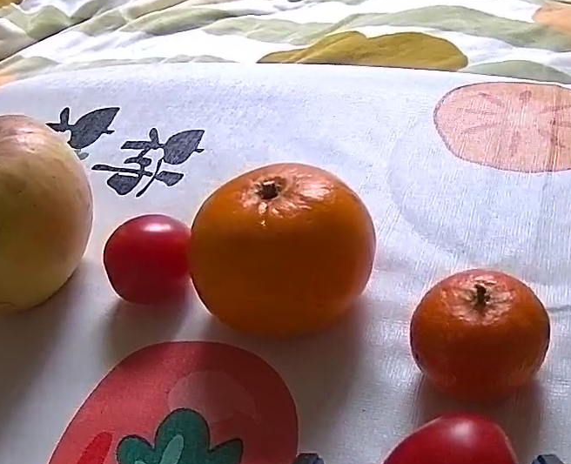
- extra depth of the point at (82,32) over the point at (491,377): 83.2 centimeters
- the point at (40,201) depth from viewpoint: 21.2 centimeters
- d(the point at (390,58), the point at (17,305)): 57.1 centimeters
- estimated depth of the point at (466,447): 13.9 centimeters
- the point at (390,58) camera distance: 70.9 centimeters
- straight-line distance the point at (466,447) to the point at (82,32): 100.8 centimeters
